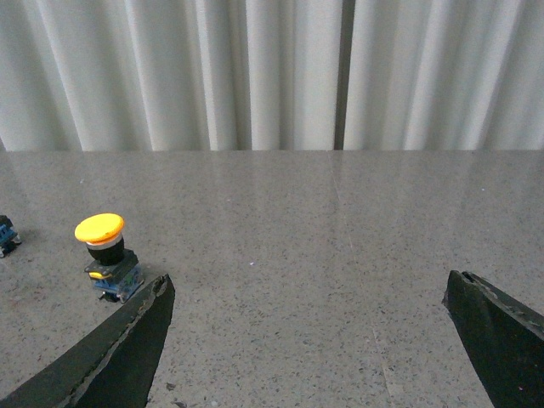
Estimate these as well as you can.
The yellow button at <97, 229> measures 3.8 centimetres across.
From the lens, the yellow button at <97, 229> is about 28.3 centimetres away.
